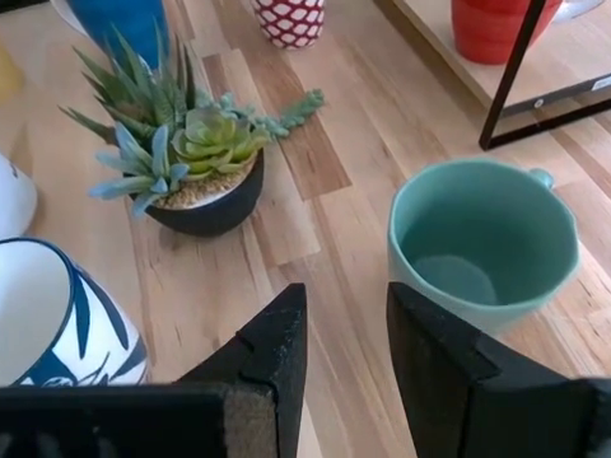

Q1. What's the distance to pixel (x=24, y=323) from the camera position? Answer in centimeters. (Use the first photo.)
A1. 23.4 centimeters

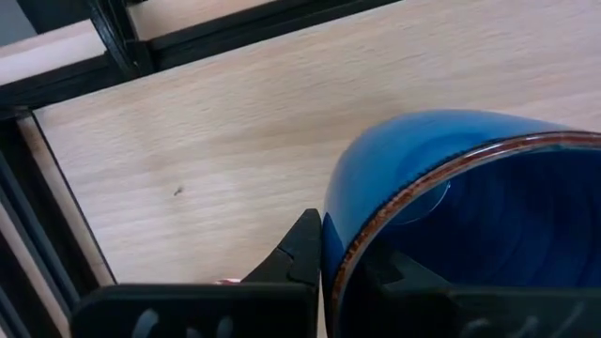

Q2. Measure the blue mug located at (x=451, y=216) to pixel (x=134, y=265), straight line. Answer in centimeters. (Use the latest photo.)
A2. 18.6 centimeters

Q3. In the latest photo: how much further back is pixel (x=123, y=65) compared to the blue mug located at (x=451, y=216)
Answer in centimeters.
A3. 3.4 centimeters

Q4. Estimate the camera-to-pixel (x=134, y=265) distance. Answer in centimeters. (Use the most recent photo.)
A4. 19.1 centimeters

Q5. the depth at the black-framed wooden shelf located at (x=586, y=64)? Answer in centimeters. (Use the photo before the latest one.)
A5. 32.6 centimeters

